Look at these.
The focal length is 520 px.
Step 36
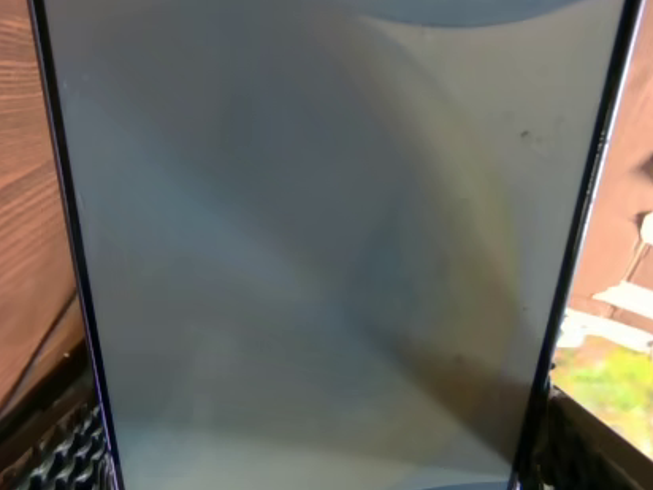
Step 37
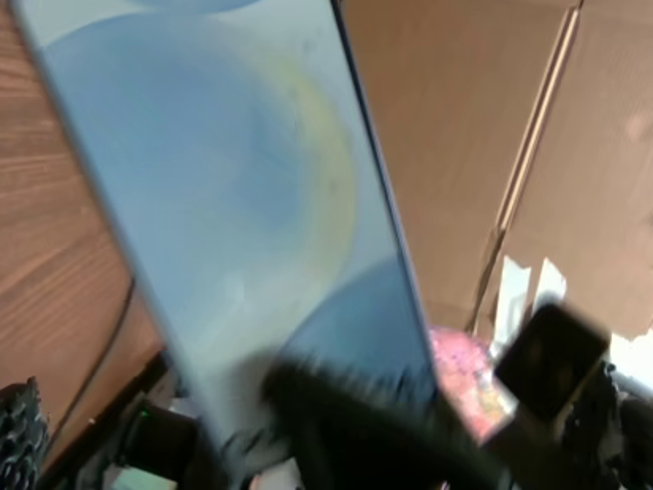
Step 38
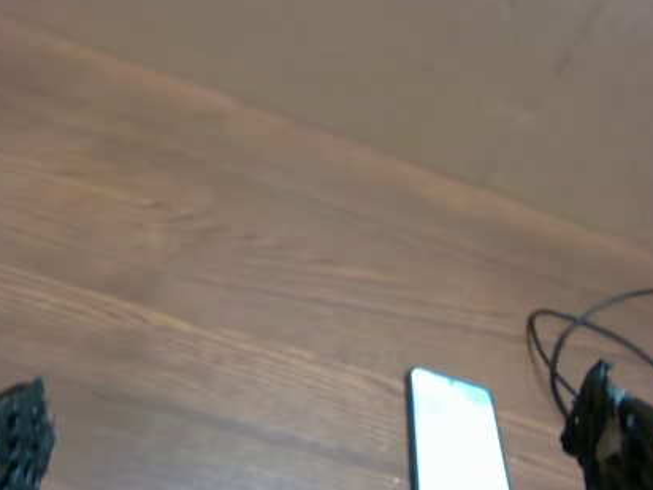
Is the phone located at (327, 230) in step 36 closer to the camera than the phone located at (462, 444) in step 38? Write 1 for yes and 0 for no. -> 1
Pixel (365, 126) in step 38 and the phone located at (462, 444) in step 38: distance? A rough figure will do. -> 43 centimetres
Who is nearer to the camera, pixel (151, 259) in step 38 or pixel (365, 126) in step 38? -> pixel (151, 259) in step 38
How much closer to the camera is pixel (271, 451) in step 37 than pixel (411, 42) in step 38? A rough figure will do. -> 45 centimetres
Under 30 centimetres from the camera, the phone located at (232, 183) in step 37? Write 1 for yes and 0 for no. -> 1
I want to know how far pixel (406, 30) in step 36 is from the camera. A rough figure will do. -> 7 centimetres
